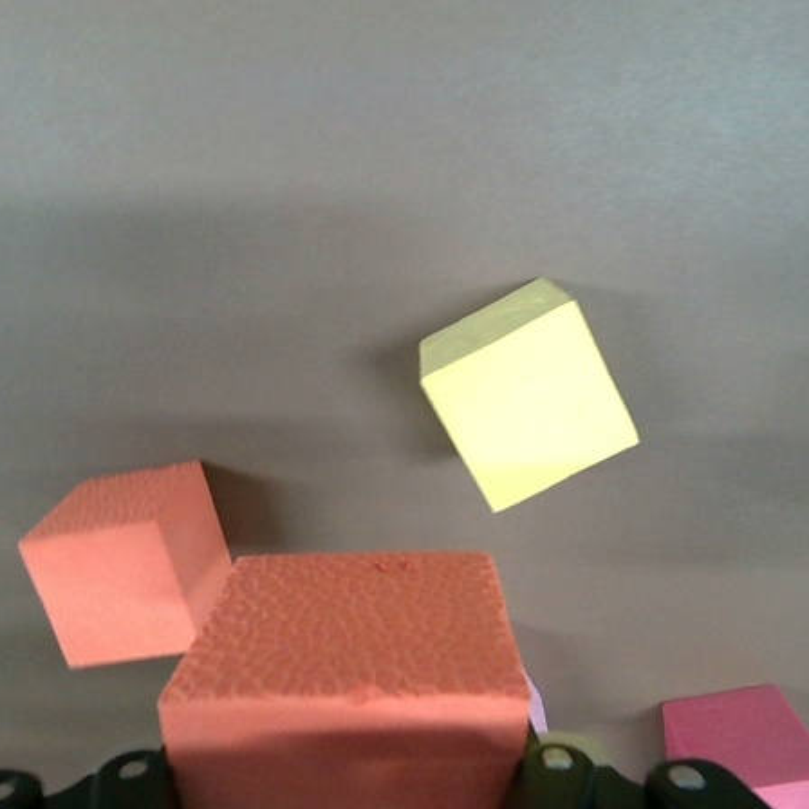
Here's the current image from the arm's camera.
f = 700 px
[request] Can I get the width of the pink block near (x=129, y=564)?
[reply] Something like 8.0 cm.
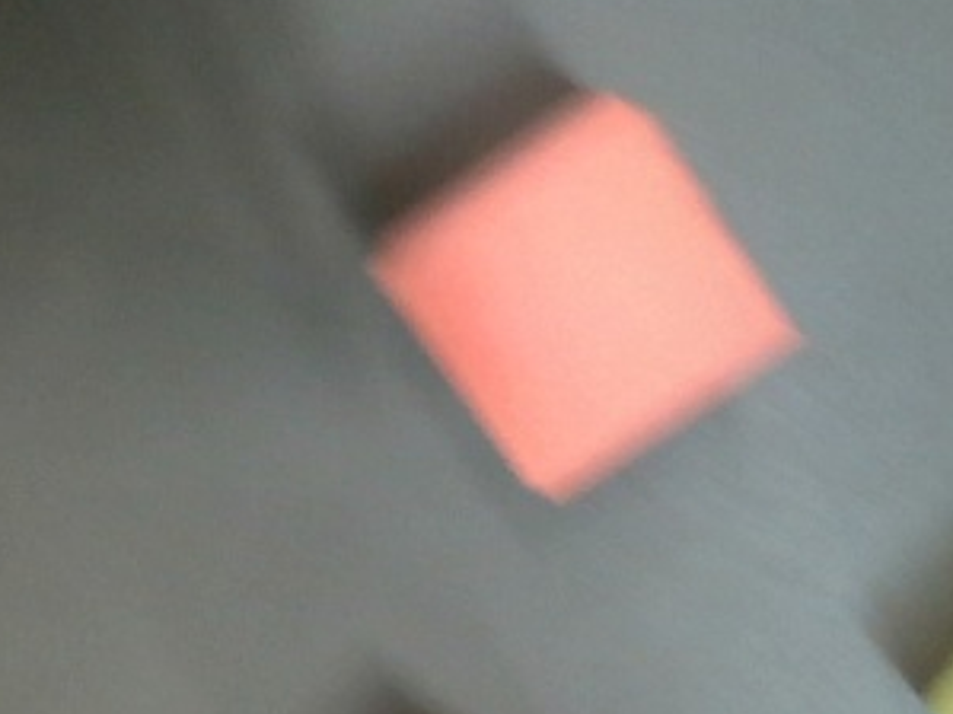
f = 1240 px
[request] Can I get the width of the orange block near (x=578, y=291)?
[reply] Something like 6.3 cm.
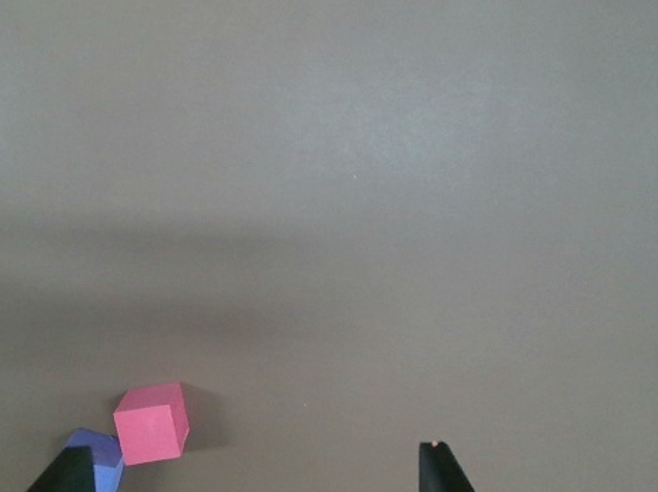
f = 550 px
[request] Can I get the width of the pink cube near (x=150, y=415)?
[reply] Something like 7.1 cm.
